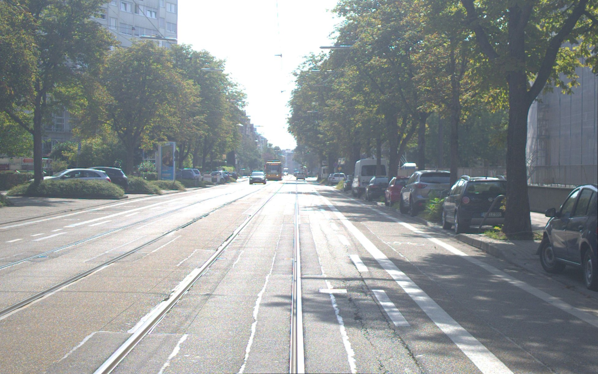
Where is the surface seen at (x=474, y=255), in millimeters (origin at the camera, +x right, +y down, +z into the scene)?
(3557, 1441, 21339)

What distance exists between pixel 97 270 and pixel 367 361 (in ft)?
27.3

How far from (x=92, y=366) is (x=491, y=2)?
810 inches

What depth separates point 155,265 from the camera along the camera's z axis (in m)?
17.0

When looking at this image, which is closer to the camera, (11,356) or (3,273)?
(11,356)

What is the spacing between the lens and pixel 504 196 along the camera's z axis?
2749 cm

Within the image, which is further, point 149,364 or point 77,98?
point 77,98

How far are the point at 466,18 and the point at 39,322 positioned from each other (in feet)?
55.2

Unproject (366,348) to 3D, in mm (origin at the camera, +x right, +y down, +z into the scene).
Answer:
(607, 1439, 9355)

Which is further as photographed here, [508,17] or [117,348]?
[508,17]

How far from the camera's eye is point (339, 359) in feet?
28.7

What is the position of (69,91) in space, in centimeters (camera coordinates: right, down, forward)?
(-1125, -451, 5273)

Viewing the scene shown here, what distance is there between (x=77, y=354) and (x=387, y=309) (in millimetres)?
4302

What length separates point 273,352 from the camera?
9136 mm

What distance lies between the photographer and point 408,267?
17652 mm

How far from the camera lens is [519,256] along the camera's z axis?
20423 millimetres

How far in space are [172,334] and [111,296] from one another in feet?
9.87

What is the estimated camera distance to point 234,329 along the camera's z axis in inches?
410

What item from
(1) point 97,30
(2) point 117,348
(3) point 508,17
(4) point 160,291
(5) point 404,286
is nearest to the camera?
(2) point 117,348

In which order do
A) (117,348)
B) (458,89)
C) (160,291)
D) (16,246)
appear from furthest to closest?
1. (458,89)
2. (16,246)
3. (160,291)
4. (117,348)

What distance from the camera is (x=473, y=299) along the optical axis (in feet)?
44.5

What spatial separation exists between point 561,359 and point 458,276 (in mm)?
7454

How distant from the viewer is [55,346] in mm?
9227
